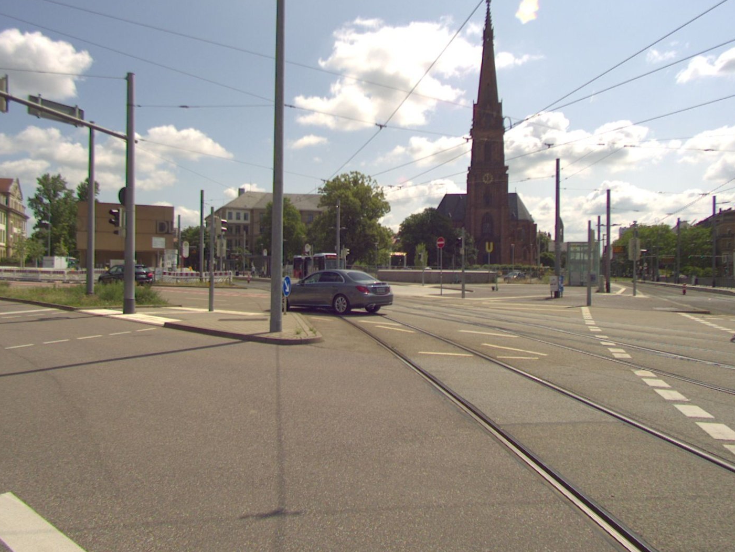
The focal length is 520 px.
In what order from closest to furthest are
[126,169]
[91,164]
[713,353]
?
[713,353], [126,169], [91,164]

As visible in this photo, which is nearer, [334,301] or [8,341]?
[8,341]

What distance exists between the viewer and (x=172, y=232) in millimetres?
55320

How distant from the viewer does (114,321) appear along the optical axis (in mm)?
14461

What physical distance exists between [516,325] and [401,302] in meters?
3.48

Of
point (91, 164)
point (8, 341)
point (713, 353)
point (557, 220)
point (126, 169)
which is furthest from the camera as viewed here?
point (557, 220)

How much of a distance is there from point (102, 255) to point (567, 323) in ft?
173

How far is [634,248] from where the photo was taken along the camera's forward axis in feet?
114

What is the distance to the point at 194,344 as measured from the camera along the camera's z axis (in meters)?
10.2

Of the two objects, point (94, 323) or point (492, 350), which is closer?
point (492, 350)

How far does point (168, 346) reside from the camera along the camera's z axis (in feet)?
32.6

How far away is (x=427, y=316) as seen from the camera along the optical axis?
55.9 ft

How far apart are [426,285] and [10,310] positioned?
136ft

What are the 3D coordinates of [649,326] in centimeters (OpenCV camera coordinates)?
(780, 134, 1471)

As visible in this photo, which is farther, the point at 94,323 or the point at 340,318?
the point at 340,318

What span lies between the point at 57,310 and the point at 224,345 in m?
10.9

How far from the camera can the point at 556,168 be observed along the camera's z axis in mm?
29895

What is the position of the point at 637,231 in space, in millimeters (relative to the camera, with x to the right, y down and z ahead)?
(17594, -2835, 34483)

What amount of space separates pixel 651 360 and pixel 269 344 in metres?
6.62

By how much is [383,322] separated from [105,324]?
7511 mm

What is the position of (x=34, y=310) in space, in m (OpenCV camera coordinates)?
(-11.63, 1.16, 18.05)

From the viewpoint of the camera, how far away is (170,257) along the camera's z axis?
46.1 m

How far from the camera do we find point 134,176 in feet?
52.4
